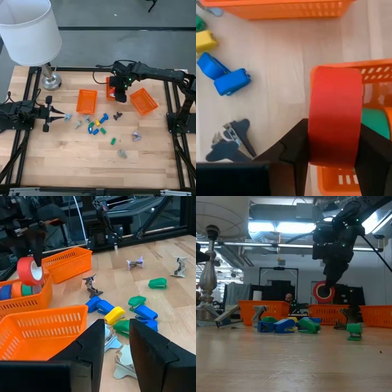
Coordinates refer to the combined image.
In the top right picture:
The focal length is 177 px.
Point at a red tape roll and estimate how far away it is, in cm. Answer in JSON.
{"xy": [334, 113], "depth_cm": 8.1}
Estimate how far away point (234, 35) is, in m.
0.220
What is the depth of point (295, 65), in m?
0.212
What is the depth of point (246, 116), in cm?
21.7
